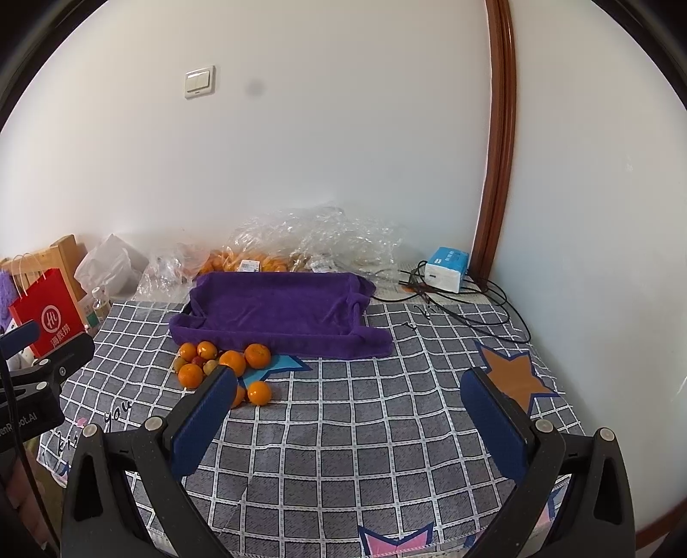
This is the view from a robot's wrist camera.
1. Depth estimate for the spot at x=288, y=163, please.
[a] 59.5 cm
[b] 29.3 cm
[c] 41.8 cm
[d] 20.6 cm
[a]
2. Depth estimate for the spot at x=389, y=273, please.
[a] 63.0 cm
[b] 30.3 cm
[a]
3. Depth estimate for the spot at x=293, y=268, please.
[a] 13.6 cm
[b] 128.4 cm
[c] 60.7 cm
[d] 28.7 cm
[c]
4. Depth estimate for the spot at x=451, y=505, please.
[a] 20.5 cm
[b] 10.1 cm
[a]
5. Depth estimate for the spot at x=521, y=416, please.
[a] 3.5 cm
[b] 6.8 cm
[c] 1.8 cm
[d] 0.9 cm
[b]
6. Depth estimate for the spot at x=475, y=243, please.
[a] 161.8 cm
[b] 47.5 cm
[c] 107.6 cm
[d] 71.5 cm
[d]
